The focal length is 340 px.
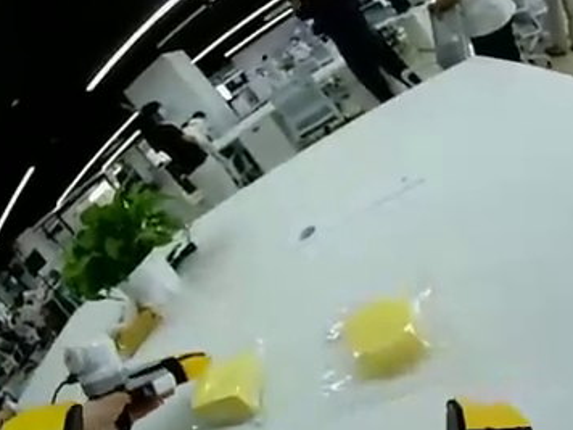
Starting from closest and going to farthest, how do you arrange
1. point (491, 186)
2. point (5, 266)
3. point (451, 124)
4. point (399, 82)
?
point (491, 186) < point (451, 124) < point (399, 82) < point (5, 266)

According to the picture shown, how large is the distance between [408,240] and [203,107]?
5.38 meters

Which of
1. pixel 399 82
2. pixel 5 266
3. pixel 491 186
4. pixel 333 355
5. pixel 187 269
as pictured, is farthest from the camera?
pixel 5 266

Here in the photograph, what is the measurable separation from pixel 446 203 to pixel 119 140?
565.1cm

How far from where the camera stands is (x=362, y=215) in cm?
59.8

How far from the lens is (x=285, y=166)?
1.18 meters

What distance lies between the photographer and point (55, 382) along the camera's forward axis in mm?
936

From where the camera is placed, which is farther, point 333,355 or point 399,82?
point 399,82

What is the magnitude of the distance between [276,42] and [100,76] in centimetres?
331.8

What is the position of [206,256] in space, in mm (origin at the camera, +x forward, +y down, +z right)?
(932, 116, -224)

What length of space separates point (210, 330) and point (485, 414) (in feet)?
1.89

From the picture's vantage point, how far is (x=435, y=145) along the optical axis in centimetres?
63.2

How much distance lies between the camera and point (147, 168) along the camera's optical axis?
16.995 ft

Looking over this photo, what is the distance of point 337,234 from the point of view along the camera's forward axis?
0.59 meters

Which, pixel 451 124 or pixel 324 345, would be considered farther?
pixel 451 124

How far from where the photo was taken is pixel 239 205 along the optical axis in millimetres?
1153

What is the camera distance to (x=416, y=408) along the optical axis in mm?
255

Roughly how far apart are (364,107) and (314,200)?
2.86 meters

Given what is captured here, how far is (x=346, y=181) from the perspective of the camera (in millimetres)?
757

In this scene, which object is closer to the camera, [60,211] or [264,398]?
[264,398]

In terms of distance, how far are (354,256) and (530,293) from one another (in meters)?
0.28

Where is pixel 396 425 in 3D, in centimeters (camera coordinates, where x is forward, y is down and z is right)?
(25.2, 18.6, 10.4)

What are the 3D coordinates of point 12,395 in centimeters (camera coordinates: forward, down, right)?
(356.7, 278.5, -447.4)
